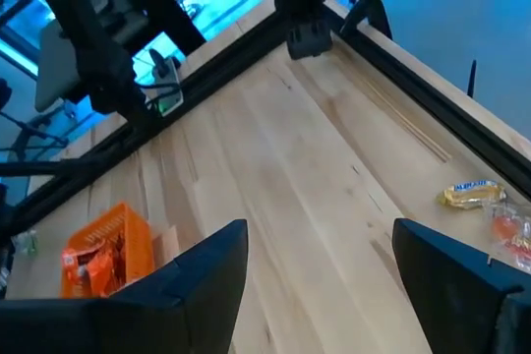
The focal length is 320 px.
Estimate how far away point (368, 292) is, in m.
0.30
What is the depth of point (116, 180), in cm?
58.5
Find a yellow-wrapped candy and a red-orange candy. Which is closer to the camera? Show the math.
Yellow-wrapped candy: pixel (472, 193), depth ≈ 29.8 cm
Red-orange candy: pixel (511, 234), depth ≈ 26.8 cm
Comparison: 26.8 < 29.8
Answer: red-orange candy
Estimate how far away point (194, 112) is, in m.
0.58
